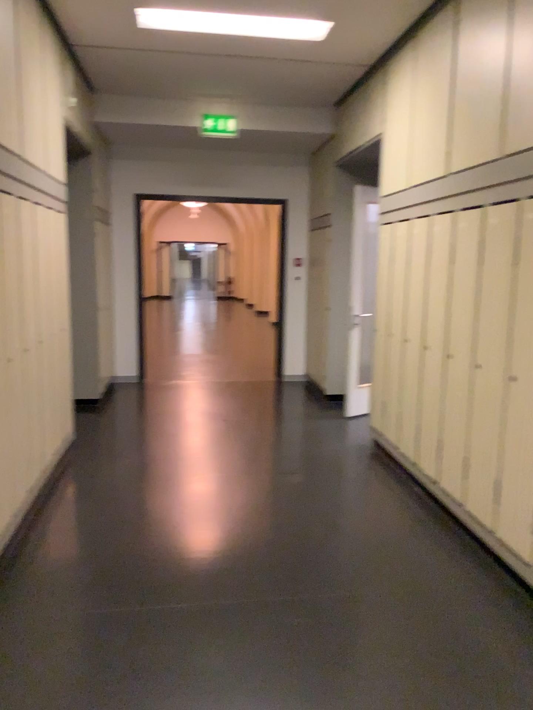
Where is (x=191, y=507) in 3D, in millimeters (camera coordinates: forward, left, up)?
(3494, 440, -956)

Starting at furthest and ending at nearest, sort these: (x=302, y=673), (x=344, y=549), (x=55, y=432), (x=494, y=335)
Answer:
(x=55, y=432) > (x=344, y=549) > (x=494, y=335) > (x=302, y=673)

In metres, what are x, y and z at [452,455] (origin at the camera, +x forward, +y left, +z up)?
(3.24, -1.03, -0.60)

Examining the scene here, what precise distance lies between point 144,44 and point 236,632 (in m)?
3.63

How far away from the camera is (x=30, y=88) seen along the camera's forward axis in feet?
9.62

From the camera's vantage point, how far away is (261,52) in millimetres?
4094

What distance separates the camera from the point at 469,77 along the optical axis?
3086mm

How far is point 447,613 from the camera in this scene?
2.48m

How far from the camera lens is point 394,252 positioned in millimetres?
3939

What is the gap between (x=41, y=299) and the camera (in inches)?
129

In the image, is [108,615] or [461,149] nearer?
[108,615]

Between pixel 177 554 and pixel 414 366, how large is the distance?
184 cm

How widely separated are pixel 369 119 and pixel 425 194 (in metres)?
1.33

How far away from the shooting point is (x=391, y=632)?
92.4 inches

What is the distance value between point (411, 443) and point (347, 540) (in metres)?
0.92

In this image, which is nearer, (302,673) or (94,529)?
(302,673)

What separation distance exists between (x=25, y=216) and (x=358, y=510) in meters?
2.53

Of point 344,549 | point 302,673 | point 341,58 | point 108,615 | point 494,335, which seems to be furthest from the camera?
point 341,58

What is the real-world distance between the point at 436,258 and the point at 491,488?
1377 mm

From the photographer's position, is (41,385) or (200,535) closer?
(200,535)

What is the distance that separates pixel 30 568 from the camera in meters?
2.77

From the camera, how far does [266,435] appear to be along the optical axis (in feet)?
16.4

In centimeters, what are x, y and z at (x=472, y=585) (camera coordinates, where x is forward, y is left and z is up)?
(270, -95, -110)
